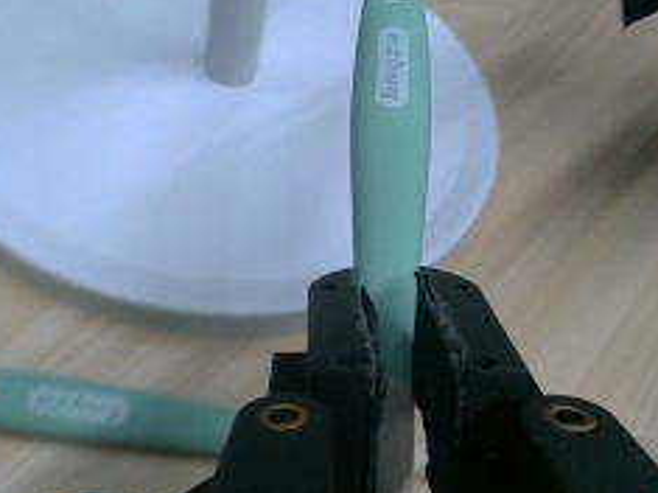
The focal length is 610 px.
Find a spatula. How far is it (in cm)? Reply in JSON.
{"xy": [387, 116], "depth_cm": 11.1}
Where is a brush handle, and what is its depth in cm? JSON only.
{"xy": [79, 410], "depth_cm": 14.9}
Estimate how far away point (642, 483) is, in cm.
6.0
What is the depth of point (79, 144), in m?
0.191
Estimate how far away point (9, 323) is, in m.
0.165
